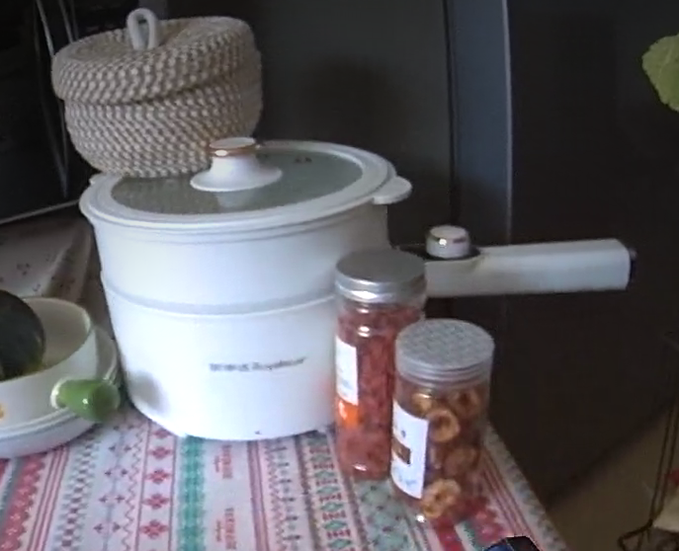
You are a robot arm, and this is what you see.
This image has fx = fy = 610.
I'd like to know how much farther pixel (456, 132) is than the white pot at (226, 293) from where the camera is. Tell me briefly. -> The depth gap between the white pot at (226, 293) and the farther pixel (456, 132) is 0.218 m.
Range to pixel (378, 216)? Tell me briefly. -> Pixel (378, 216) lies at roughly 0.523 m from the camera.
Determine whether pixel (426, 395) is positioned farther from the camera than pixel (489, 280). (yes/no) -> No
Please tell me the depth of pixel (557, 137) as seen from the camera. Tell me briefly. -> From the lens, pixel (557, 137) is about 0.695 m away.
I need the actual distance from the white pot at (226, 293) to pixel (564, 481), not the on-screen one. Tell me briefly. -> The straight-line distance between the white pot at (226, 293) and pixel (564, 481) is 0.624 m.
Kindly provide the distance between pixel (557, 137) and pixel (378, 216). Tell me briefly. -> The distance of pixel (557, 137) from pixel (378, 216) is about 0.274 m.
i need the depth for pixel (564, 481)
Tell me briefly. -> From the lens, pixel (564, 481) is about 0.905 m away.
